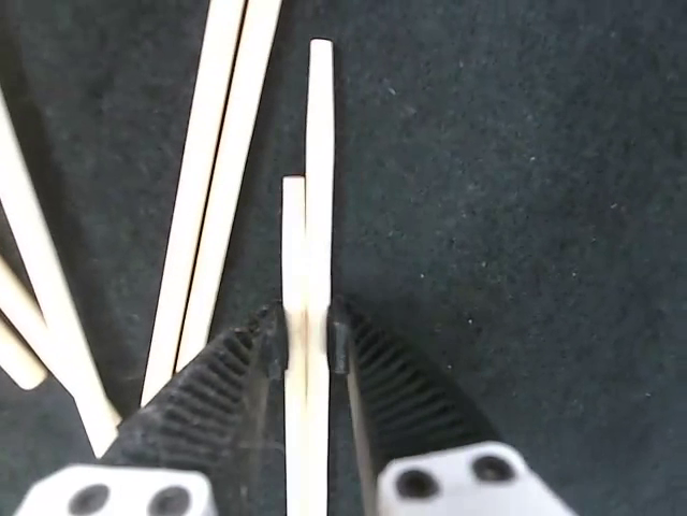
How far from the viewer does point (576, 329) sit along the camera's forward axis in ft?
0.44

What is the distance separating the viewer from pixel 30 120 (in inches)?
3.89

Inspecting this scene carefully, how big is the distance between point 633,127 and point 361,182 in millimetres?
66

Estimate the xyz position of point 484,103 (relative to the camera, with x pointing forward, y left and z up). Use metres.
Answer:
(0.110, -0.033, 0.033)

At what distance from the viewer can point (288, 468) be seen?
13.6 cm

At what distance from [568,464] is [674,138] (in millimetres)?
98

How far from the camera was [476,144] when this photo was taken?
0.11 m

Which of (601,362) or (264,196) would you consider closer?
(264,196)

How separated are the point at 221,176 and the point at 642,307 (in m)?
0.12

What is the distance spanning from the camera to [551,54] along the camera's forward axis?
0.354 ft

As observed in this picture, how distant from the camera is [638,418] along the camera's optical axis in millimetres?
147

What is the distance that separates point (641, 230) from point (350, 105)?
0.08 m

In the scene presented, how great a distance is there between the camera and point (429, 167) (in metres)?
0.11

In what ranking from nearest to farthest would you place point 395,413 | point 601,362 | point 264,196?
point 395,413 → point 264,196 → point 601,362

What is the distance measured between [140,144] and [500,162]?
0.266 ft

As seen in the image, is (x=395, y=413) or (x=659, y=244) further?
(x=659, y=244)

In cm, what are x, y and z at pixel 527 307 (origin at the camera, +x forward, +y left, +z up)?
(12.9, -5.0, -1.5)

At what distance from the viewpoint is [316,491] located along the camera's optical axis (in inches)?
5.49

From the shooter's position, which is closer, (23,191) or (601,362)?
(23,191)

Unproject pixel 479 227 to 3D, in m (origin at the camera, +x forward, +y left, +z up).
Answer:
(0.120, -0.035, 0.006)

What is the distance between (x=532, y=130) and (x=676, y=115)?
3.6cm

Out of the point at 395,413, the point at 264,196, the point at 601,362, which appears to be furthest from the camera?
the point at 601,362

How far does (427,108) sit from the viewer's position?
10.9 cm
